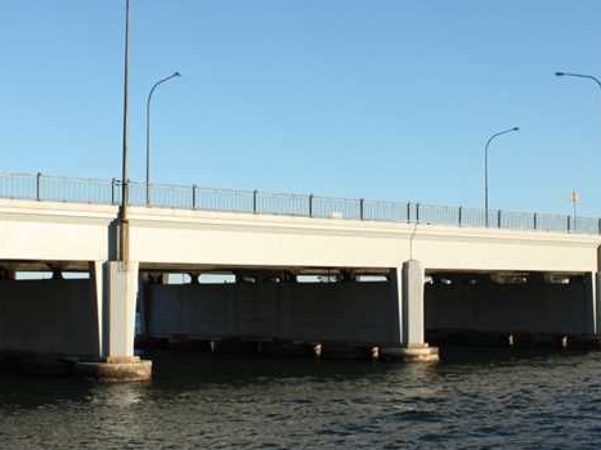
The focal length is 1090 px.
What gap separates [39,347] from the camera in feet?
154

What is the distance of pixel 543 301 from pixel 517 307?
7.33 feet

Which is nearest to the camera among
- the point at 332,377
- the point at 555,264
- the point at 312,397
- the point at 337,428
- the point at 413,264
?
the point at 337,428

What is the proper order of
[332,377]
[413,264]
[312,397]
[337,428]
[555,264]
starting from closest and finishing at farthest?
[337,428]
[312,397]
[332,377]
[413,264]
[555,264]

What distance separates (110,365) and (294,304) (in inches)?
840

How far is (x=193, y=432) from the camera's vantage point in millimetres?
30513

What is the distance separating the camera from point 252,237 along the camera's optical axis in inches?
1977

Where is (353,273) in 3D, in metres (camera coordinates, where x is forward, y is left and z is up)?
(74.53, -3.60, -3.30)

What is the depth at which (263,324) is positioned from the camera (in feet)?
208

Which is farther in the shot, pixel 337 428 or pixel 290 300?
pixel 290 300

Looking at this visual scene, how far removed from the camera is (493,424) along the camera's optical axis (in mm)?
32576

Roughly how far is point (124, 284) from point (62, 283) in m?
3.99

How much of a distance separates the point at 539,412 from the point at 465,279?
42.6 meters

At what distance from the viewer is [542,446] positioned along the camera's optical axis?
28.4 meters

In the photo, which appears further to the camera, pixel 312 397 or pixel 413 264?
pixel 413 264

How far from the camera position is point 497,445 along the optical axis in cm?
2856

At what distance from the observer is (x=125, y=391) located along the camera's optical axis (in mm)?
39978

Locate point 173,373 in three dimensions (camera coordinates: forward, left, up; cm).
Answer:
(5043, 591, -689)

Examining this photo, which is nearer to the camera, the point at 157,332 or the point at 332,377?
the point at 332,377

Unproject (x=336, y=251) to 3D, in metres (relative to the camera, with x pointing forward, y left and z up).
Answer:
(54.11, -1.79, -1.31)

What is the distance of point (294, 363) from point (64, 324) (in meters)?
15.8

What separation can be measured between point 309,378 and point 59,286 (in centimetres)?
1155

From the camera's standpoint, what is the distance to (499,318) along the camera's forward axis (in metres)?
75.5
